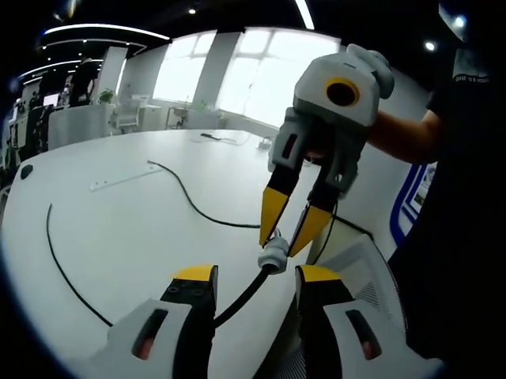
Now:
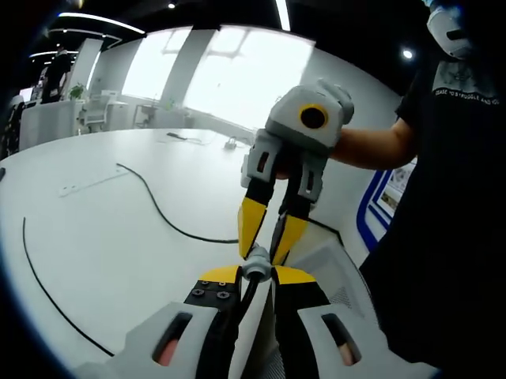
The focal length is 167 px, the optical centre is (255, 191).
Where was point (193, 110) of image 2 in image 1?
[226, 112]
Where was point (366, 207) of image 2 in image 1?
[400, 208]
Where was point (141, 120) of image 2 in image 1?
[174, 122]
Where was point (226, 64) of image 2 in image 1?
[255, 65]
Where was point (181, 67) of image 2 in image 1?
[210, 70]
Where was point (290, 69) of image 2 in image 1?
hidden
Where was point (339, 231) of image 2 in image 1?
[373, 234]
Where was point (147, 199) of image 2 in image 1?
[180, 194]
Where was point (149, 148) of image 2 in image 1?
[183, 147]
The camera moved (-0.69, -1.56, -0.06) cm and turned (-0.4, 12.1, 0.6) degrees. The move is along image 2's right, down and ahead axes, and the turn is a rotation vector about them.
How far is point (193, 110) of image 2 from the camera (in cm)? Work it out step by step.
Match in image 1: (226, 112)
Lens distortion: too large to triangulate
Depth ≈ 261.2 cm
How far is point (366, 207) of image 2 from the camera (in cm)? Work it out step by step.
Match in image 1: (400, 208)
Lens distortion: too large to triangulate
Depth ≈ 187.9 cm
